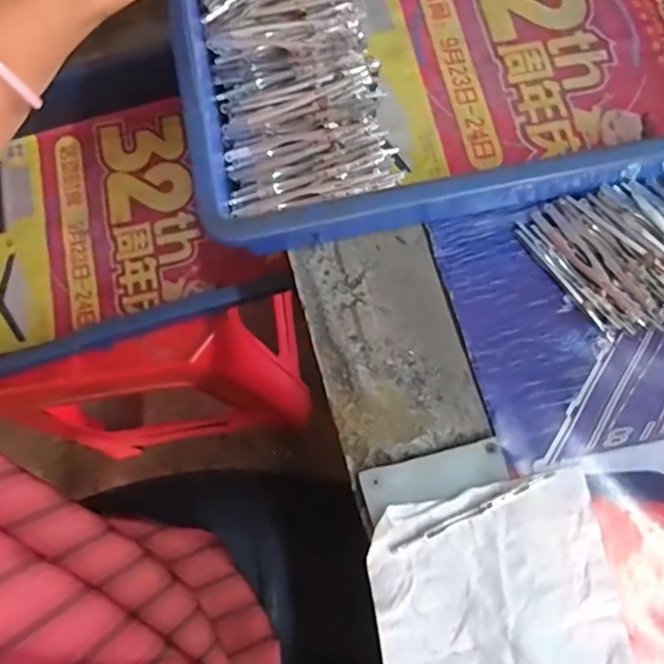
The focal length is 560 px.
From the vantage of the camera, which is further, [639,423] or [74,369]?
[74,369]

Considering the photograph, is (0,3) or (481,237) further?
(481,237)

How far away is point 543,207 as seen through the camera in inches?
15.98

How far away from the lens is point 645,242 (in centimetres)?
38.6

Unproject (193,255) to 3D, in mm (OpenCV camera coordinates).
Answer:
(-143, -82, 591)

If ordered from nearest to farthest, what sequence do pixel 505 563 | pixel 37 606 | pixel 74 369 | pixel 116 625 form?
pixel 37 606, pixel 116 625, pixel 505 563, pixel 74 369

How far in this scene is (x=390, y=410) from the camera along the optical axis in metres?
0.382

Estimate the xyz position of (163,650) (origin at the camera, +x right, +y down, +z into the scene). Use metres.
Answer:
(-0.082, 0.156, 0.295)

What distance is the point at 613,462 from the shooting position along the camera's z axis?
36.7 centimetres

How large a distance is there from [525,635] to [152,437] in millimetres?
684

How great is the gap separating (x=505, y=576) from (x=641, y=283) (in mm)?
220

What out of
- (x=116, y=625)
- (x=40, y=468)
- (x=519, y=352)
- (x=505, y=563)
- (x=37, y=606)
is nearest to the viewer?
(x=37, y=606)

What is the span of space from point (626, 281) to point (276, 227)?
0.252 meters

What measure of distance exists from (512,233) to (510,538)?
21.0 centimetres

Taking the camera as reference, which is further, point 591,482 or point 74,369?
point 74,369

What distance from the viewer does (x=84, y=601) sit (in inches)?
10.54

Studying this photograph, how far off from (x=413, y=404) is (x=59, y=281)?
1.342ft

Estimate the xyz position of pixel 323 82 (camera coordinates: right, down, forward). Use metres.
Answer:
(-0.005, -0.177, 0.382)

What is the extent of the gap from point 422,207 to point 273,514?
28.5 centimetres

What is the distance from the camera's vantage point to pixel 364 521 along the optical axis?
14.36 inches

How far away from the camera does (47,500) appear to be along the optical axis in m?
0.298

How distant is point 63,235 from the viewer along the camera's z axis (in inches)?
23.81

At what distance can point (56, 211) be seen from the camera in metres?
0.612
